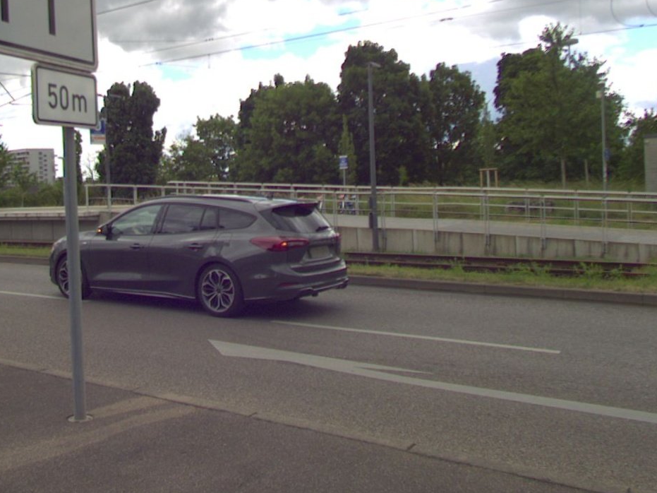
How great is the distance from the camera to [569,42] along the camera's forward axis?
32.4 meters

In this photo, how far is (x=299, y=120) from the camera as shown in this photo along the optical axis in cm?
4475

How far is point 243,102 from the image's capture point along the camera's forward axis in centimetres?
5017

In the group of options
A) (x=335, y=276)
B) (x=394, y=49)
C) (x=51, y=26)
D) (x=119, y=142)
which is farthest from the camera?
(x=119, y=142)

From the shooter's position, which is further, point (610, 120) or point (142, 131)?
point (142, 131)

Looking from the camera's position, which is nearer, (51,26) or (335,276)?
(51,26)

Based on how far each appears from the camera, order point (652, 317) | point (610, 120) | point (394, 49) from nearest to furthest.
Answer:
1. point (652, 317)
2. point (610, 120)
3. point (394, 49)

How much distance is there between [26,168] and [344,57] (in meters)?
23.8

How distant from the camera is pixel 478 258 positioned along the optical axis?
16.2 m

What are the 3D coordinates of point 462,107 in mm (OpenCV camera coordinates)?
(8707, -9079, 48734)

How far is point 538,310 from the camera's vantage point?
30.3ft

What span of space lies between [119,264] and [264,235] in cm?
240

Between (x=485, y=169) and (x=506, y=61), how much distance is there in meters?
7.07

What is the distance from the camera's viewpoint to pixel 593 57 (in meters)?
31.6

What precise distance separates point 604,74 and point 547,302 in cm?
2493

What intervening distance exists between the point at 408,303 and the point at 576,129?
24.5 m

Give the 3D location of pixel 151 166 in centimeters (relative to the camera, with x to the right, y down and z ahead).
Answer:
(-1444, -628, 5592)

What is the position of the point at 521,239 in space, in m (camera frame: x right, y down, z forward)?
(4.25, -0.19, 17.07)

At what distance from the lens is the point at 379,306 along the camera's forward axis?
368 inches

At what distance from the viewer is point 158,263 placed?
8.86 metres

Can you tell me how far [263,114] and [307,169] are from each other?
210 inches

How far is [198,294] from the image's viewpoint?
8.73 m

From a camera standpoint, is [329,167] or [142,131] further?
[142,131]
